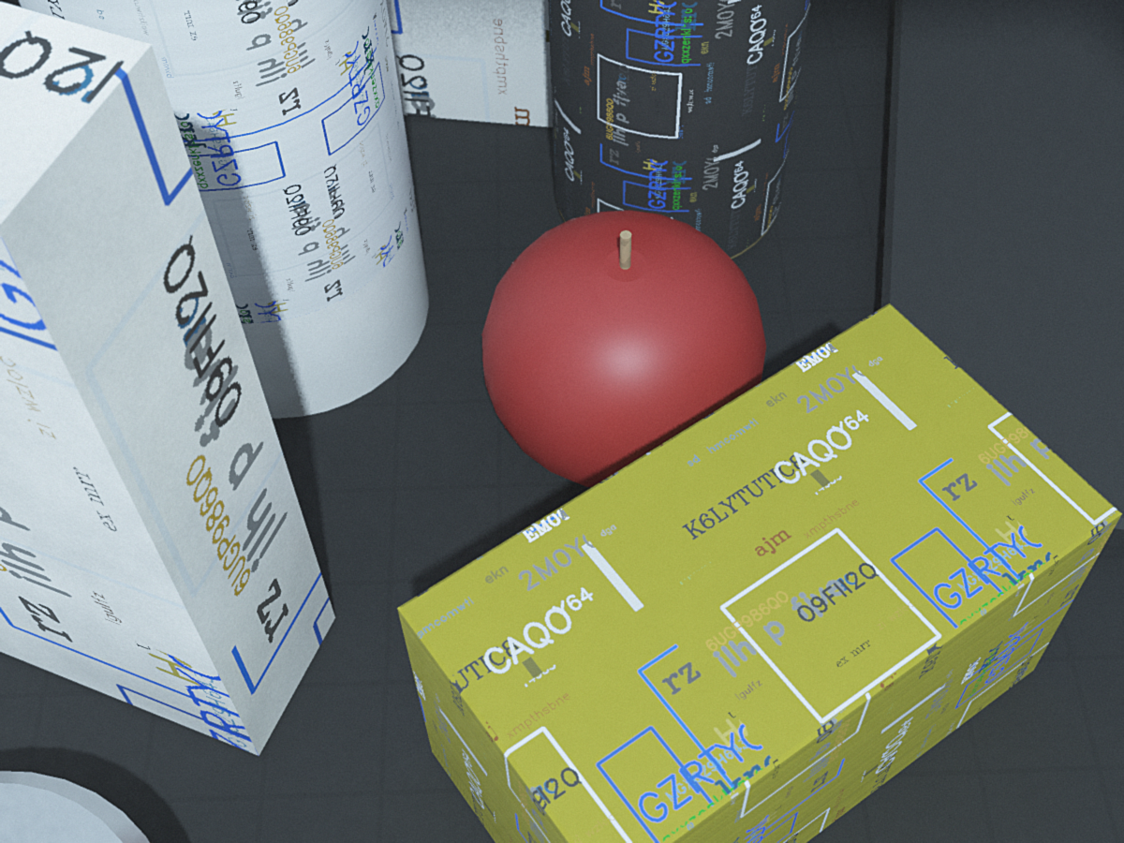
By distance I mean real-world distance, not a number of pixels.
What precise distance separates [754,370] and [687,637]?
0.302ft

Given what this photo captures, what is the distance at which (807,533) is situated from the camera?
11.01 inches

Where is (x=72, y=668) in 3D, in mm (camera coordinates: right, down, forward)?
(-112, 57, 334)

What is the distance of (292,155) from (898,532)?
0.491 feet

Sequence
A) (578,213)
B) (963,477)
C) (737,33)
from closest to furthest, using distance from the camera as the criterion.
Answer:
(963,477), (737,33), (578,213)

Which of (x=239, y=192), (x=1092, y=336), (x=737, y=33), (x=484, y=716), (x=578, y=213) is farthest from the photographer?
(x=578, y=213)

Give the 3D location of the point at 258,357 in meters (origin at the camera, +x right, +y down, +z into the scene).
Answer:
(-0.076, -0.016, 0.364)

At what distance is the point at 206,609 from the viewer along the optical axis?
0.921ft

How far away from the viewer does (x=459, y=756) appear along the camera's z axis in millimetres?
300

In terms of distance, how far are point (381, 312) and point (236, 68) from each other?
9.4 centimetres

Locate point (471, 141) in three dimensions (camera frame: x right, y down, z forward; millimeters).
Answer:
(-27, -85, 443)

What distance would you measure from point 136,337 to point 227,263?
0.11 m

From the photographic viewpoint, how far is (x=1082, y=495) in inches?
11.16

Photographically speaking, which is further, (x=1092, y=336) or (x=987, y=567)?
(x=1092, y=336)

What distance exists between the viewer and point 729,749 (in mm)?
255

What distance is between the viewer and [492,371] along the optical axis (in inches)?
13.54

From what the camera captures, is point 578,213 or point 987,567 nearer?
point 987,567

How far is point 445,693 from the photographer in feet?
0.91

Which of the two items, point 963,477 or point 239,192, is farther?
point 239,192

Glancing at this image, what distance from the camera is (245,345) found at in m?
0.26

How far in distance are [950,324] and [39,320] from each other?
252mm

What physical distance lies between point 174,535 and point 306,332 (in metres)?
0.11

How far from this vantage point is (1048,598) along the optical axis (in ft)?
0.97
